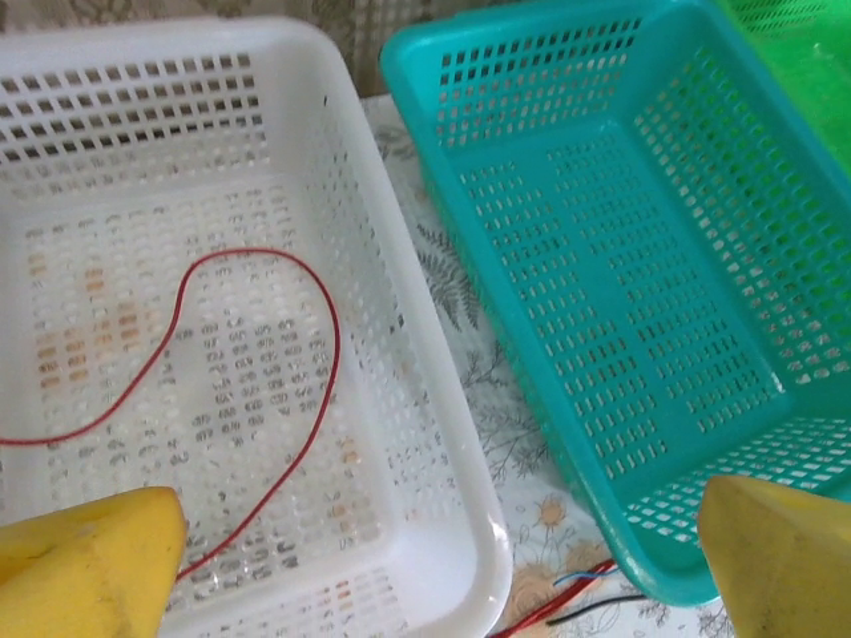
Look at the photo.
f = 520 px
### Which side of the frame, right or left, is free of the teal basket at x=642, y=205?
left

### If the wrist turned the camera toward the white basket at x=161, y=145, would it be turning right or left?
left

### Suppose the arm on whichever side of the frame is closer handles the teal basket at x=642, y=205. Is that the left-side arm?
no

